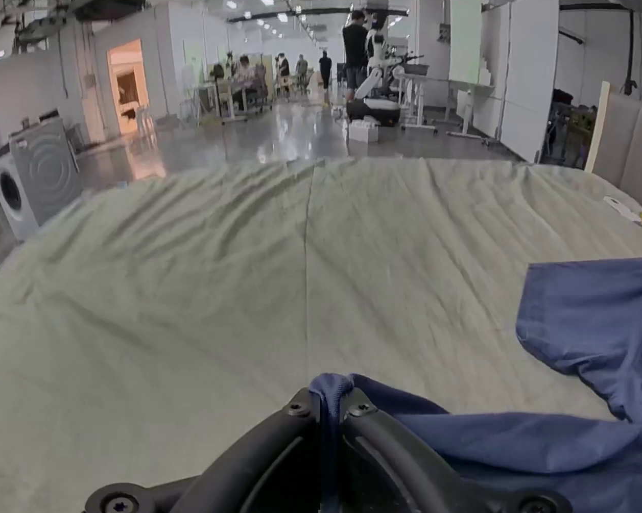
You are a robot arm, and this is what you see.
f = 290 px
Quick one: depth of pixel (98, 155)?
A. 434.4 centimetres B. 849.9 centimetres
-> A
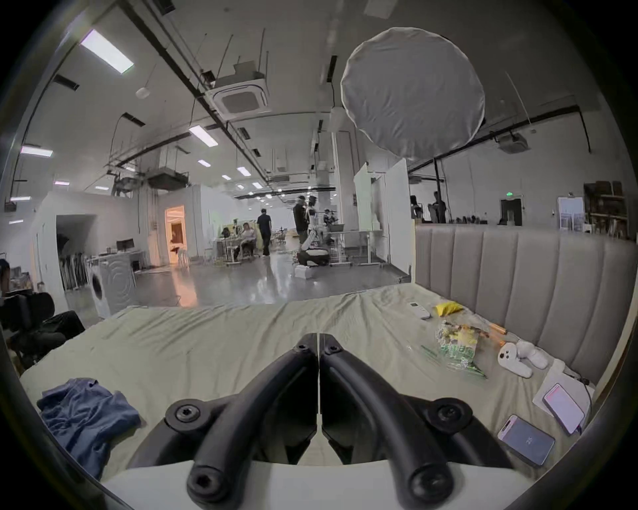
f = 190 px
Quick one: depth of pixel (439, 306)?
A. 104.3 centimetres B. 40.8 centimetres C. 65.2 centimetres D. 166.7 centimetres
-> C
